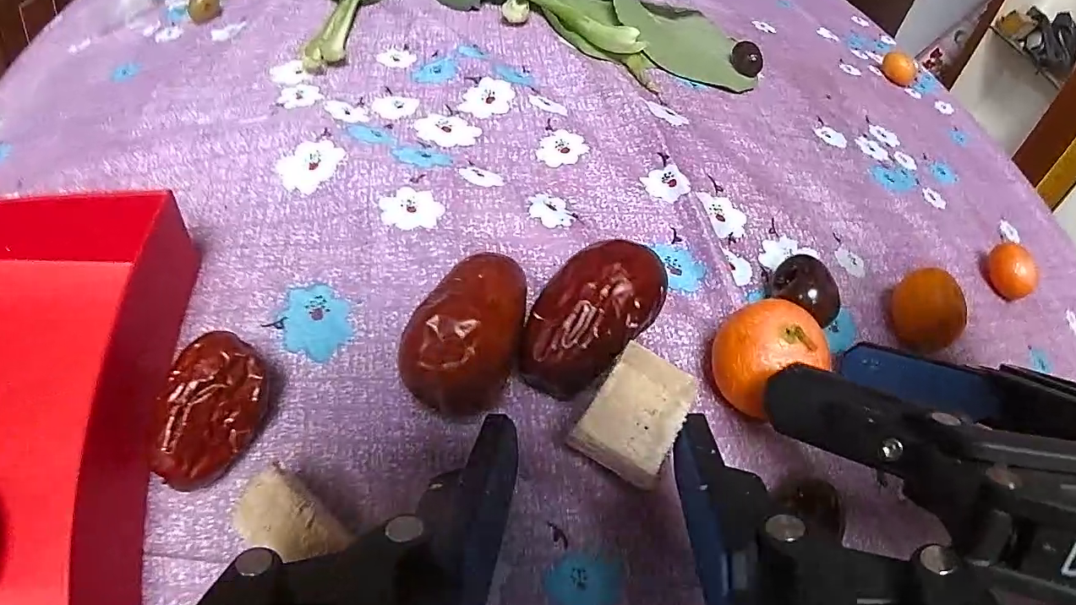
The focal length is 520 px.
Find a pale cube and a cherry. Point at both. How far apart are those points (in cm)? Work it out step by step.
Pale cube: at (635, 413), depth ≈ 12.4 cm
Cherry: at (746, 58), depth ≈ 29.4 cm
Difference across the image ≈ 19.6 cm
Depth difference = 29.4 - 12.4 = 17.0 cm
Total distance = √(difference across the image² + depth difference²) = √(19.6² + 17.0²) = 25.9 cm
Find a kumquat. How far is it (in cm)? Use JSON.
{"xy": [898, 67], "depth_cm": 37.9}
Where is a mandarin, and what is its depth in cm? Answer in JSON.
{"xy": [766, 356], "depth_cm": 13.9}
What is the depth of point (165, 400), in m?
0.093
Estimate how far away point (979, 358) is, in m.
0.200
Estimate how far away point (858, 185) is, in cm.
25.8
